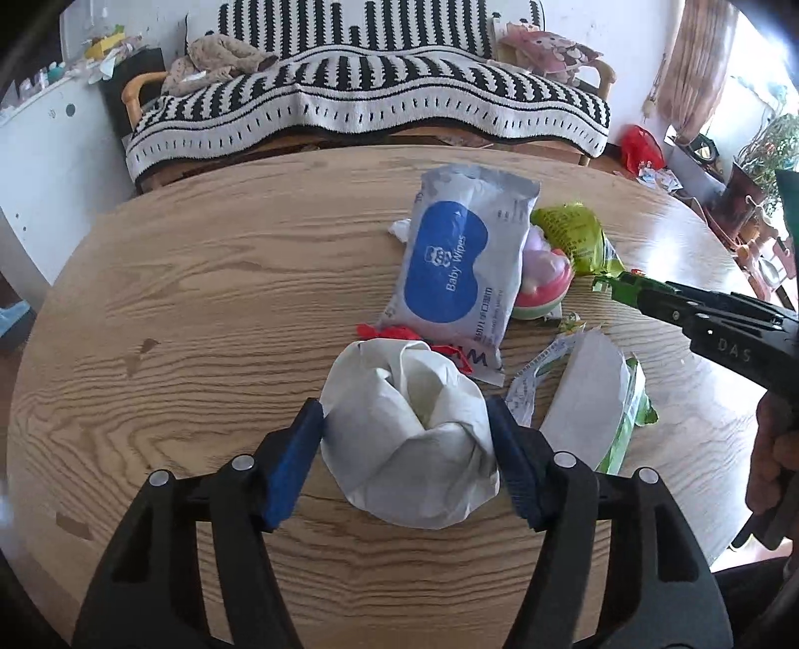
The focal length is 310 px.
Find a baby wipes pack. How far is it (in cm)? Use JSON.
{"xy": [459, 282], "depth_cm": 16.4}
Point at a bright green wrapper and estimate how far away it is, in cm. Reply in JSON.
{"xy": [573, 228], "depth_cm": 21.0}
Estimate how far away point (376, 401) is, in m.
0.10
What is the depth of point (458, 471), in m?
0.09
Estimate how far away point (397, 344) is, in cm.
11.2
